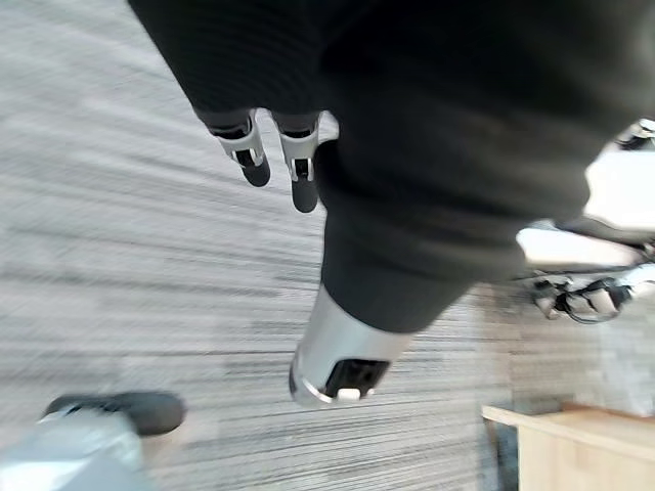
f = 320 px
Of the spot at pixel (175, 299) and the spot at pixel (575, 404), the more remote from the camera is the spot at pixel (575, 404).
From the spot at pixel (419, 282) to the spot at pixel (486, 447) it is 34 inches.
The spot at pixel (575, 404) and the spot at pixel (479, 454) sit about 16 inches from each other.
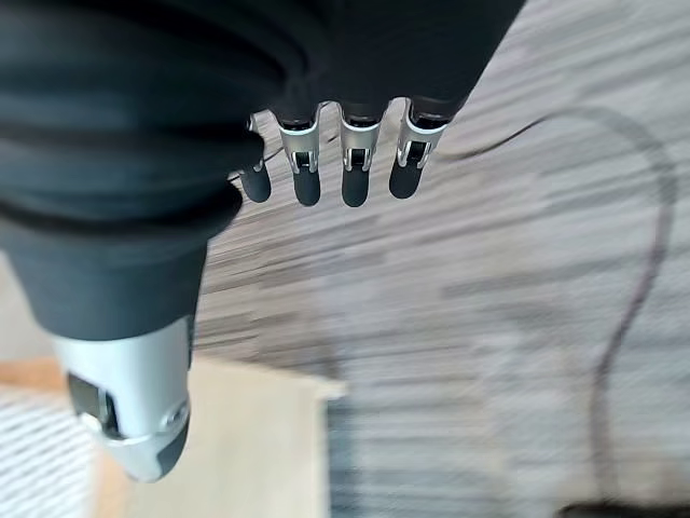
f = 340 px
Of the spot at pixel (214, 218) and the spot at pixel (555, 157), the more remote from the camera is the spot at pixel (555, 157).
From the spot at pixel (661, 99) to the spot at pixel (652, 86) it is 1 inch.
The spot at pixel (214, 218) and the spot at pixel (555, 157) sit about 24 inches from each other.
